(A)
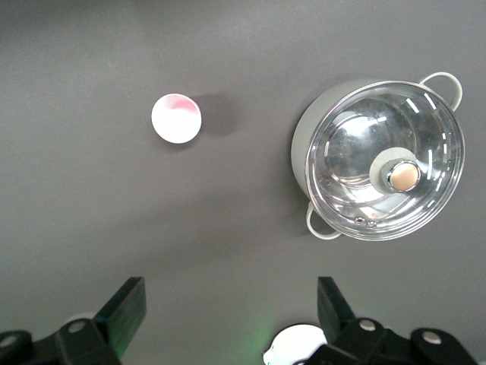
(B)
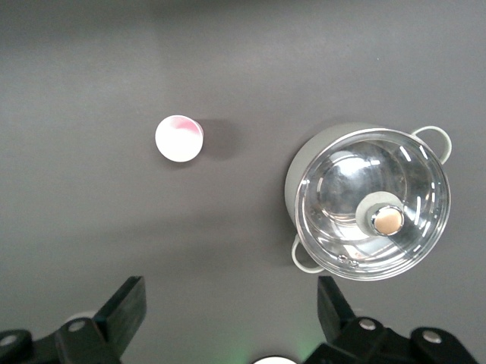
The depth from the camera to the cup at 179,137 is 52.4 centimetres.
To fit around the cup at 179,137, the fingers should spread 8.2 centimetres.
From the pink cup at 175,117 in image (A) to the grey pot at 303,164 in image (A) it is 24.3 centimetres.
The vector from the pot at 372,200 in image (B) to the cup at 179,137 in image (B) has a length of 33.4 centimetres.
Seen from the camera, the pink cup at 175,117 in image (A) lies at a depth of 52.8 centimetres.
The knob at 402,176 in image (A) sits 39.0 centimetres from the camera.
